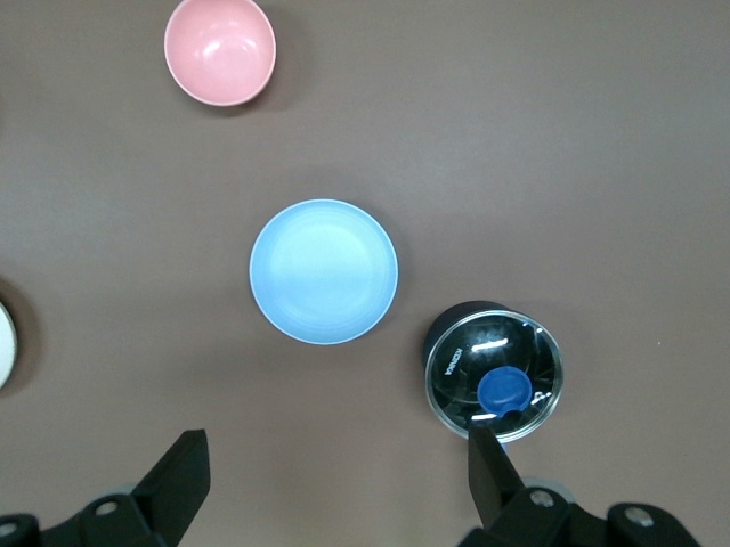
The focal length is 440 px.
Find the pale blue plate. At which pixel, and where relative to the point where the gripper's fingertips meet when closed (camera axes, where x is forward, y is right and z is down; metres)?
[325,271], offset (0.448, -0.048, -0.065)

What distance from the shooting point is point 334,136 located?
59.6cm

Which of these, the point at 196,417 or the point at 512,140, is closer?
the point at 512,140

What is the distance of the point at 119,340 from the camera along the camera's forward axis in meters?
0.631

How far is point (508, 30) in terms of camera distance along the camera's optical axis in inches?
22.65

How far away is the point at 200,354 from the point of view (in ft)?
2.075

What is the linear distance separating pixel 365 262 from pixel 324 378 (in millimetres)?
179

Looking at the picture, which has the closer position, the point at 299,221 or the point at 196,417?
the point at 299,221

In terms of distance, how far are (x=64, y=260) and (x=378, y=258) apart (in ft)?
1.454

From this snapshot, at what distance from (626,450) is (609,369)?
0.128 m

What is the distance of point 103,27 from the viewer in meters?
0.583

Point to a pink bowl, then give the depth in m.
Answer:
[219,51], 0.574 m

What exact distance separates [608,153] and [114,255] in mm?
696

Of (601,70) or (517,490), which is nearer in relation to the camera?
(517,490)

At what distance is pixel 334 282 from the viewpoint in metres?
0.614

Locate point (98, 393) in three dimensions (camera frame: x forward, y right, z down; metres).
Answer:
(0.640, -0.394, 0.174)

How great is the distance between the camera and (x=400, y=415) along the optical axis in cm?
64.0

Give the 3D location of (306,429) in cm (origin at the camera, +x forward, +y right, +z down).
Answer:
(64.4, -9.0, 22.5)

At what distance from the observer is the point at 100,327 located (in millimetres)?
629

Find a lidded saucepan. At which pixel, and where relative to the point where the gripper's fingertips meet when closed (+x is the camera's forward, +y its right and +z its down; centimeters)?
[495, 370], offset (34.5, 15.8, 5.1)
